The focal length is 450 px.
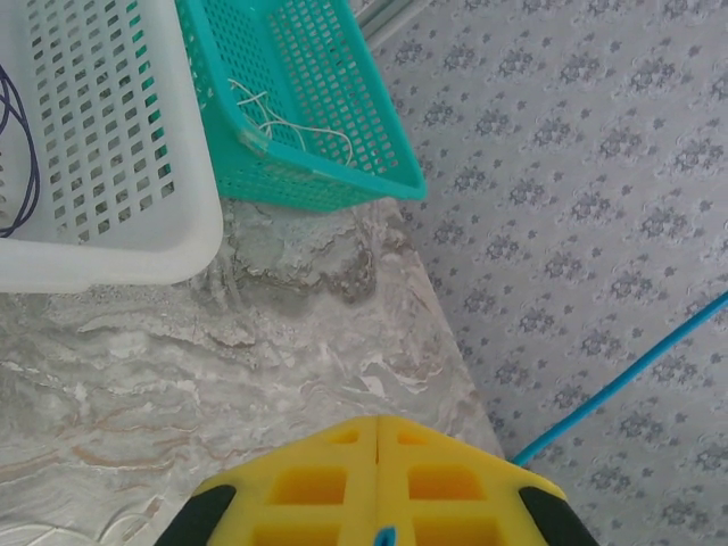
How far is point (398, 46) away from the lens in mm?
719

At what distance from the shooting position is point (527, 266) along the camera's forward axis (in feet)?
2.10

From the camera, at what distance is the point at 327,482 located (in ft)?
0.23

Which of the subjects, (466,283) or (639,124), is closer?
(639,124)

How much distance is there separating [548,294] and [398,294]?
232 mm

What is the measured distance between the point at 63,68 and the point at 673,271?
640 millimetres

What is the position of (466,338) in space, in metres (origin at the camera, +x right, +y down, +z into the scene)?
(0.150, 0.100, 0.690)

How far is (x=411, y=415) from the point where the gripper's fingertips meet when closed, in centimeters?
38.3

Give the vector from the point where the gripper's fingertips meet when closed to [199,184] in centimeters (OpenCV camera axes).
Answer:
(-7.8, -7.5, 10.9)

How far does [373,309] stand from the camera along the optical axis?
0.48 metres

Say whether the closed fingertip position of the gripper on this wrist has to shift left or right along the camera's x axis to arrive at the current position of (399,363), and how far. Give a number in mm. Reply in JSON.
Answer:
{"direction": "right", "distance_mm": 31}

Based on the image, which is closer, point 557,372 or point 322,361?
point 322,361

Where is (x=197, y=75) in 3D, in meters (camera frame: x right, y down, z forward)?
(-0.100, -0.115, 0.256)

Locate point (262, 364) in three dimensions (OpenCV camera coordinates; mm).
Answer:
(-79, 67, 328)

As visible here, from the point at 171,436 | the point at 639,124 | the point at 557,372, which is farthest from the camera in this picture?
the point at 557,372

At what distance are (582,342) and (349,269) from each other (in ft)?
1.16

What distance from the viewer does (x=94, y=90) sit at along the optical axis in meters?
0.24

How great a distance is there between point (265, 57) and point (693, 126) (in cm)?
51.8

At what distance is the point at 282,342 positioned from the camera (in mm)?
354

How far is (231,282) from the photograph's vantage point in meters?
0.34

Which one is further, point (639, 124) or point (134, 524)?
point (639, 124)

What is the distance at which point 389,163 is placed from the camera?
0.47m

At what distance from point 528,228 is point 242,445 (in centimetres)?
49.8

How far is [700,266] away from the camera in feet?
1.76

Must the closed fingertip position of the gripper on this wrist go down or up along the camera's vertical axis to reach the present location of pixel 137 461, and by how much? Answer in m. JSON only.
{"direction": "down", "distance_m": 0.063}

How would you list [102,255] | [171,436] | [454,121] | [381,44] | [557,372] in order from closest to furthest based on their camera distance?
1. [102,255]
2. [171,436]
3. [557,372]
4. [454,121]
5. [381,44]

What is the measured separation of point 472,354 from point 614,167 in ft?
1.07
